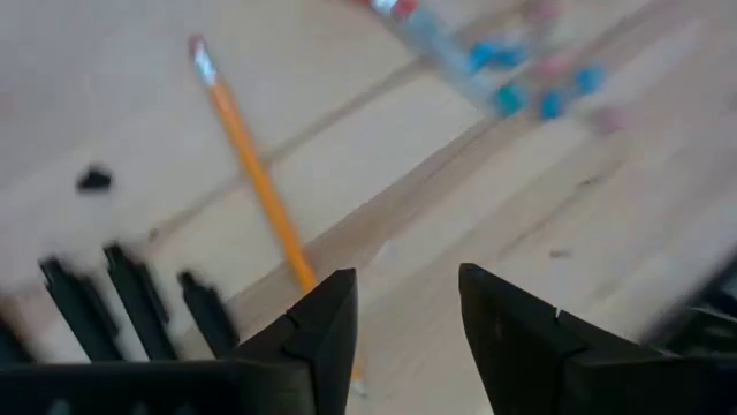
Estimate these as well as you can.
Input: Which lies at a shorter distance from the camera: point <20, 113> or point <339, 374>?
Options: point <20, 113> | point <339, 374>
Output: point <339, 374>
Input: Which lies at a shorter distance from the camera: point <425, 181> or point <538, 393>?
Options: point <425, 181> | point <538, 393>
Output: point <538, 393>
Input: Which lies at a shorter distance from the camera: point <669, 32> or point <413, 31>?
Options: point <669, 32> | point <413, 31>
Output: point <413, 31>
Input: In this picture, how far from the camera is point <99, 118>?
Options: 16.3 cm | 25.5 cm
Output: 16.3 cm
